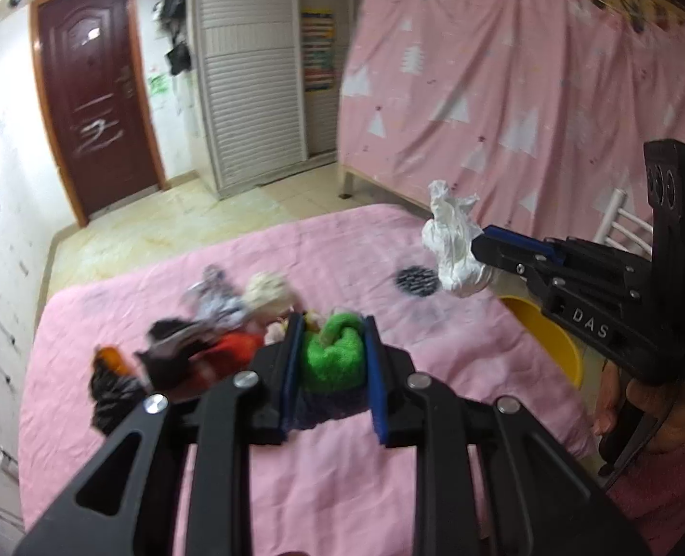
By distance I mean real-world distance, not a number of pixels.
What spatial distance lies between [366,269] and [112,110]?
2.423m

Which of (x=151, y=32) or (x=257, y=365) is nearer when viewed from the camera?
(x=257, y=365)

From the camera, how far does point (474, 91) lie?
1032mm

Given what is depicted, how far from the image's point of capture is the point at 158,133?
71.90 inches

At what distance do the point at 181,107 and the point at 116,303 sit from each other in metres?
2.158

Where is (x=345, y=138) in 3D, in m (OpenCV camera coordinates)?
(0.024, -0.840, 1.656)

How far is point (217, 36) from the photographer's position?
1.236 metres

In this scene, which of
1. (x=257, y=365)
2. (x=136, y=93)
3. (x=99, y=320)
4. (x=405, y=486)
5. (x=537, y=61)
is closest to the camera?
(x=257, y=365)

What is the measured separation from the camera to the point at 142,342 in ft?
0.841

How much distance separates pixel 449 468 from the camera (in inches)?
1.94

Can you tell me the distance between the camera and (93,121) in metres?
1.399

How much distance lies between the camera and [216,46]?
1273 millimetres

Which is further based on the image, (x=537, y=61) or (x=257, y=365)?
(x=537, y=61)

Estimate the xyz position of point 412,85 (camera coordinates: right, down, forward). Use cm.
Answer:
(35.7, -93.8, 121.2)

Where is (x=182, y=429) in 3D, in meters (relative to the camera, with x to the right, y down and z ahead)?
(-0.042, 0.041, 0.063)

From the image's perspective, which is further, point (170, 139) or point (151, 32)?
point (170, 139)

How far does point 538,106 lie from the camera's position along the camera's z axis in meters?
0.859

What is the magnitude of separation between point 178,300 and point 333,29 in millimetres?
2381

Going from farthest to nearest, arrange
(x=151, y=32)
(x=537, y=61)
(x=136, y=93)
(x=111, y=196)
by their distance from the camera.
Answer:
1. (x=111, y=196)
2. (x=136, y=93)
3. (x=151, y=32)
4. (x=537, y=61)

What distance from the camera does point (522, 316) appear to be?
468 millimetres

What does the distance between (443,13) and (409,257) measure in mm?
1389

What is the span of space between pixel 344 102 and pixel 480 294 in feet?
5.263

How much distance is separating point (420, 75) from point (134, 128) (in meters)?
2.089
